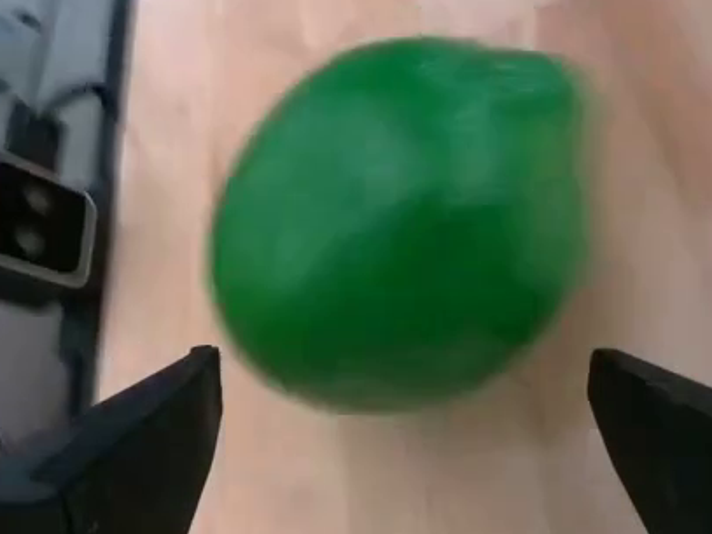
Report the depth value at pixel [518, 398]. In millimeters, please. ~124 millimeters
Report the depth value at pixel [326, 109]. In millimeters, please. ~95 millimeters
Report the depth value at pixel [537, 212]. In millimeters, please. ~90 millimeters
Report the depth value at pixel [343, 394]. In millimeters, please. ~96 millimeters
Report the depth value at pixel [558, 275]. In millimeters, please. ~97 millimeters
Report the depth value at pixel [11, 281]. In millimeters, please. ~199 millimeters
